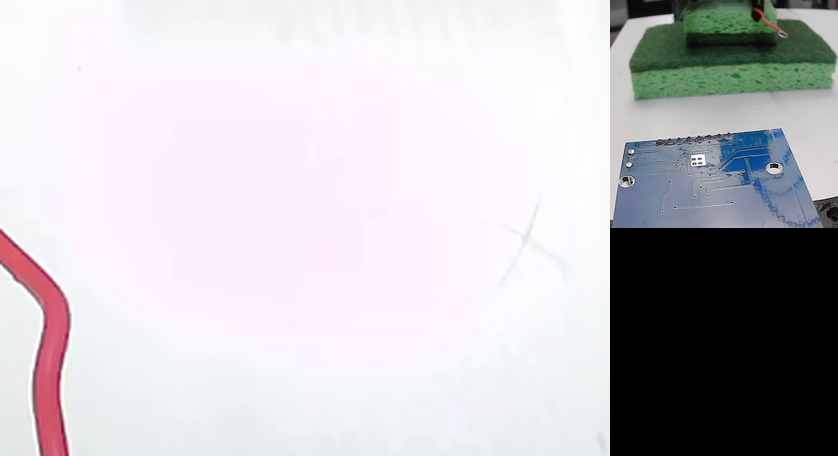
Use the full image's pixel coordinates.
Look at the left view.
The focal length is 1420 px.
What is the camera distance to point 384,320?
25.7cm

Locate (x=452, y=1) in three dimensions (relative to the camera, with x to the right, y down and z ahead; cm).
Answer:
(3.1, -4.8, 29.2)

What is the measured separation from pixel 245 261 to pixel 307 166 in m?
0.024

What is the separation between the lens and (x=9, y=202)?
26.1cm

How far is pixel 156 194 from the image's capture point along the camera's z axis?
265mm

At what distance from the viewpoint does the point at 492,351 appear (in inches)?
10.09

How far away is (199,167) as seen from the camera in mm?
268

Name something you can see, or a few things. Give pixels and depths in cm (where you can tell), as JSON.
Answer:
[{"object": "white tabletop", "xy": [498, 436], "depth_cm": 24.9}, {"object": "red wire", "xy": [41, 357]}]

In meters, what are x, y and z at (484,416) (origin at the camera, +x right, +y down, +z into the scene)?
(0.033, 0.034, 0.250)

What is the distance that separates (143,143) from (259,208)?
0.085 ft

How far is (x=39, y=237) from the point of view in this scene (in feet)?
0.847

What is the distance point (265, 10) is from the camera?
0.940 feet

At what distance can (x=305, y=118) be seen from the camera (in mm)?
275

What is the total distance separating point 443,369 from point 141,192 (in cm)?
6.5

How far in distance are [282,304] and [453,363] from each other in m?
0.033
